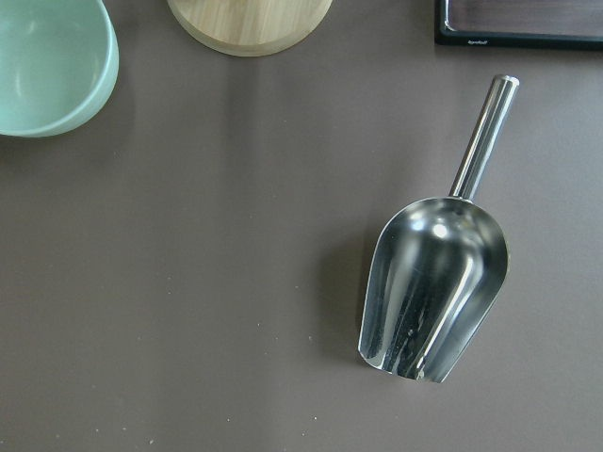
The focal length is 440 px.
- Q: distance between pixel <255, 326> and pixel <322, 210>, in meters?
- 0.111 meters
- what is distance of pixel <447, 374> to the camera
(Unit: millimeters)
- 336 millimeters
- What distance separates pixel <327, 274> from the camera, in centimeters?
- 36.3 centimeters
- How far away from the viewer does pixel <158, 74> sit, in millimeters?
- 376 millimeters
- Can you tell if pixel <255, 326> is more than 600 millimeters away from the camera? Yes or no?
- no
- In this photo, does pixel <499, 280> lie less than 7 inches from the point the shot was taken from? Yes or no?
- no
